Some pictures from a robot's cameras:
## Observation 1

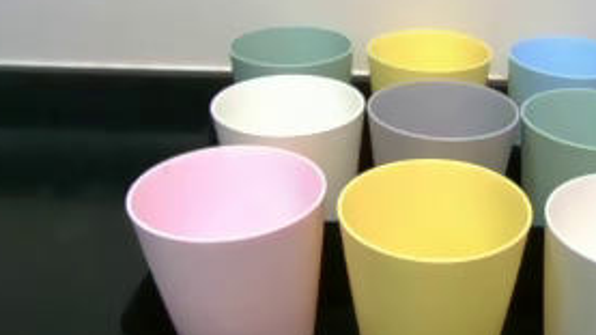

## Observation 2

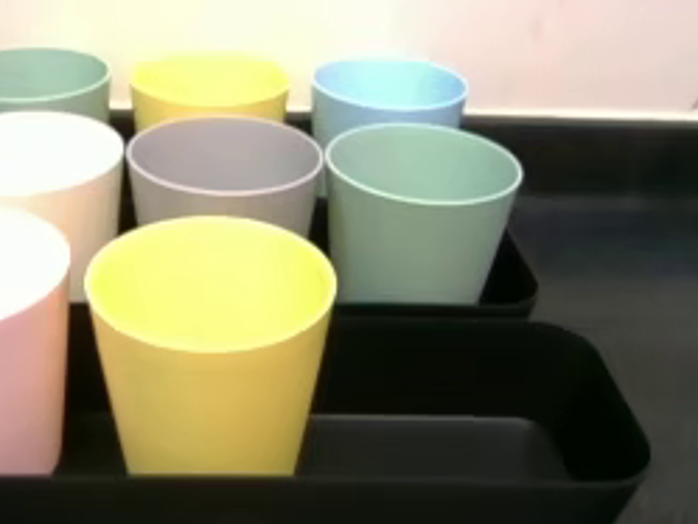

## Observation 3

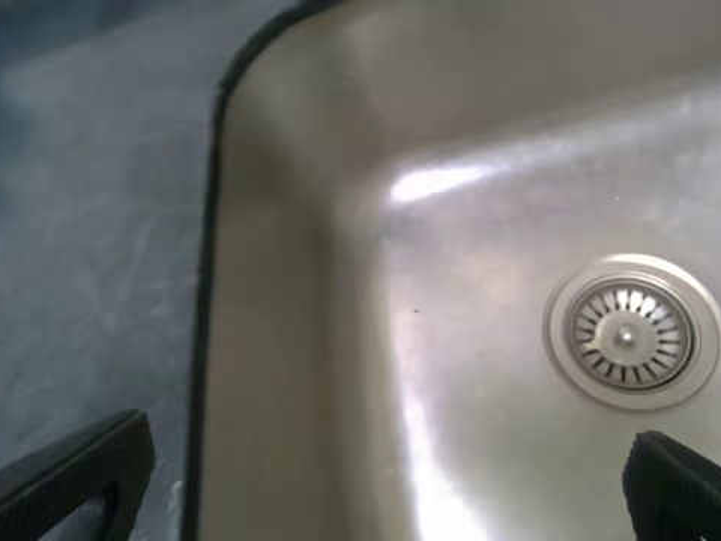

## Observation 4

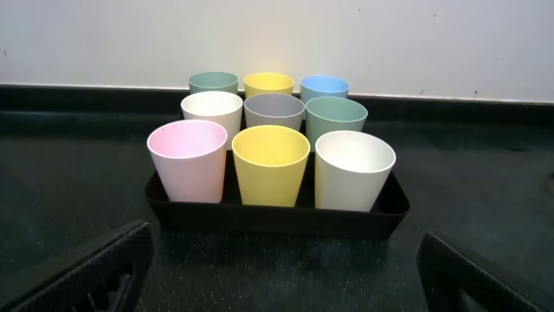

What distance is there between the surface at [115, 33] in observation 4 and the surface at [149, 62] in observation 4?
0.062 meters
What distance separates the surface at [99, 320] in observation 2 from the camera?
0.248 meters
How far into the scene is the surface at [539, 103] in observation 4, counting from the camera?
0.515 meters
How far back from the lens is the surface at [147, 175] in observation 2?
0.327 meters
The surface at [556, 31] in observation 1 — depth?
0.461 meters
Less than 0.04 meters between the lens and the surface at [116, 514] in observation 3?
no
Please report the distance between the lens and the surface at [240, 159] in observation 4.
0.248 meters
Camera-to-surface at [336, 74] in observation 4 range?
0.477 meters
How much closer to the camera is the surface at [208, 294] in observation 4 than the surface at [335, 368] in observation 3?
0.136 meters
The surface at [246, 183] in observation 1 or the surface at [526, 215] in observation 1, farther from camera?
the surface at [246, 183] in observation 1
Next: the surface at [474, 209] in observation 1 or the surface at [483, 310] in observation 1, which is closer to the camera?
the surface at [483, 310] in observation 1
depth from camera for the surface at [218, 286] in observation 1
0.267 meters
